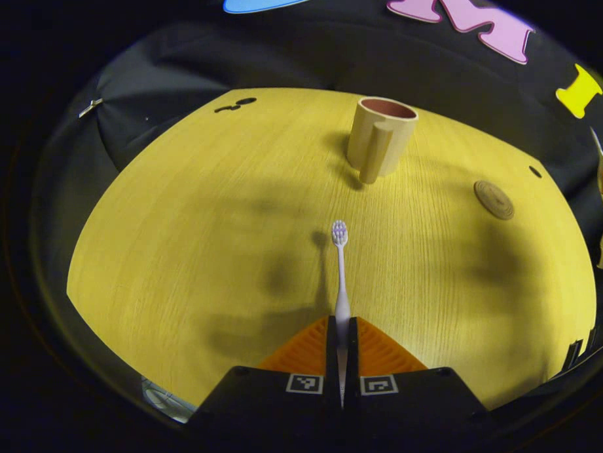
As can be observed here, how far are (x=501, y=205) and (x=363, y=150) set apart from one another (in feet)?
0.84

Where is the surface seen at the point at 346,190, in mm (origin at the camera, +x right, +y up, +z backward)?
(54, 50, -245)

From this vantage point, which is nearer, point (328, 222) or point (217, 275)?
point (217, 275)

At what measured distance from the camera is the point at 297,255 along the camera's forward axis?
0.646 ft

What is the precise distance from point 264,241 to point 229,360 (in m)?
0.13

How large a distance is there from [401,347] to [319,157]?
274 mm

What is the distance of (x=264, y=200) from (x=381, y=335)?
0.633ft

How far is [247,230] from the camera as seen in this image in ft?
0.70

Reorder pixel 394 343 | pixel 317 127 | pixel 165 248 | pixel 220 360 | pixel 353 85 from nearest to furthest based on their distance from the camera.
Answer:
1. pixel 394 343
2. pixel 220 360
3. pixel 165 248
4. pixel 317 127
5. pixel 353 85

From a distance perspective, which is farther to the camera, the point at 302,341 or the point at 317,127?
the point at 317,127

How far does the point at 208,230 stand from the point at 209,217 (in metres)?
0.02

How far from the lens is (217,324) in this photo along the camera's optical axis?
15.7 cm

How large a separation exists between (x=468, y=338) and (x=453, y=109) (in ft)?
2.00

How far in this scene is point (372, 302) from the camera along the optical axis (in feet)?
0.55

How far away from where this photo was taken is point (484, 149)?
1.082 feet

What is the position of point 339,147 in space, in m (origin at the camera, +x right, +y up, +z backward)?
(0.054, 0.138, -0.298)

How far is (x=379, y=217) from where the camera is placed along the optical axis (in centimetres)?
22.0

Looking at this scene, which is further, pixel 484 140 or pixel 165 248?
pixel 484 140

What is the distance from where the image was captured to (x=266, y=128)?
1.115 ft

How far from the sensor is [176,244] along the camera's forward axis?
0.20 m

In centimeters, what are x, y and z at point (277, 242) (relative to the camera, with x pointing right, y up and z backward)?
(-2.4, -1.8, -20.5)

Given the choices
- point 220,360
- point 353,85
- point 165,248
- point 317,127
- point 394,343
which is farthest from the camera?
point 353,85

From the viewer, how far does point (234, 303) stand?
0.17 meters
